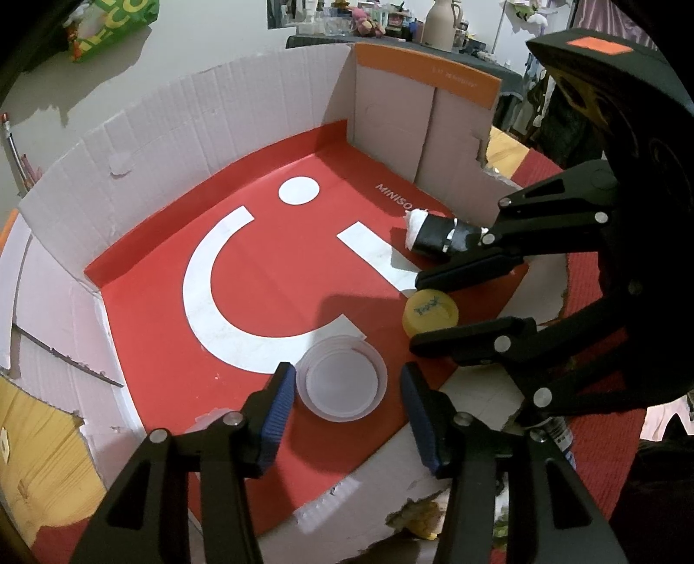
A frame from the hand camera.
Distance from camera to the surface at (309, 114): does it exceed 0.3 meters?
No
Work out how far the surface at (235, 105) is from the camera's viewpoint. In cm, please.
Approximately 13.7 centimeters
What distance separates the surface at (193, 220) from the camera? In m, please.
Approximately 0.176 meters
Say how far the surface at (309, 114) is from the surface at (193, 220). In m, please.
Approximately 0.129 meters
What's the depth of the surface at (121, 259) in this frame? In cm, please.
Approximately 14.4 centimeters
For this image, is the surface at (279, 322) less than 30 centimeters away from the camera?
Yes
